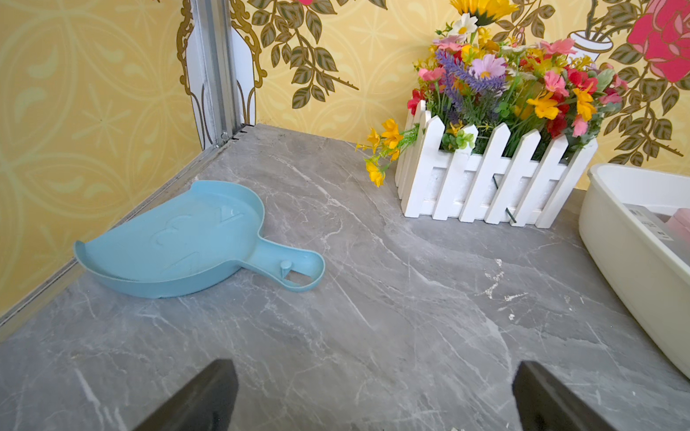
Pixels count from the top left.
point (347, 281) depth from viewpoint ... 0.28 m
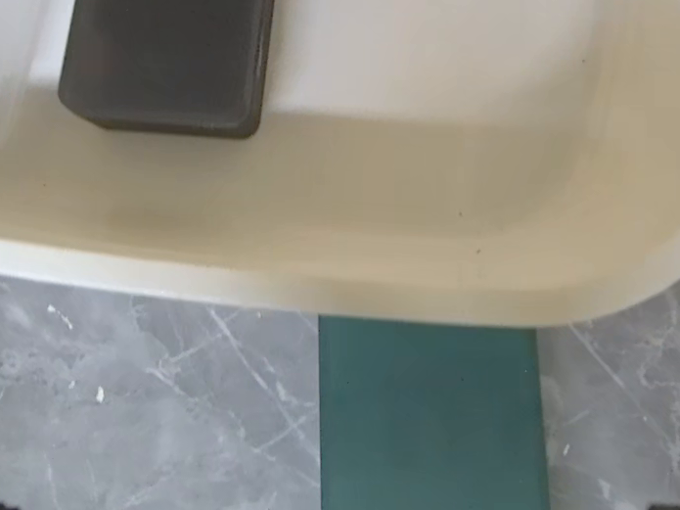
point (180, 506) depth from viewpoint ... 0.24 m
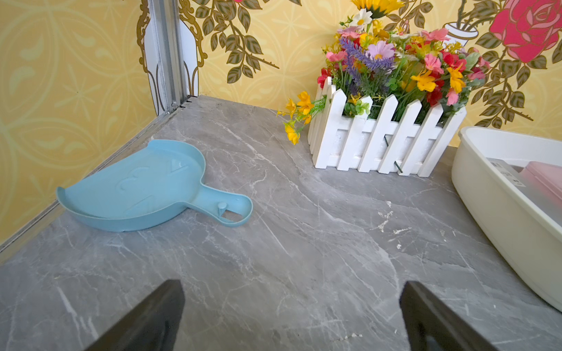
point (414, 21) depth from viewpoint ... 0.40 m
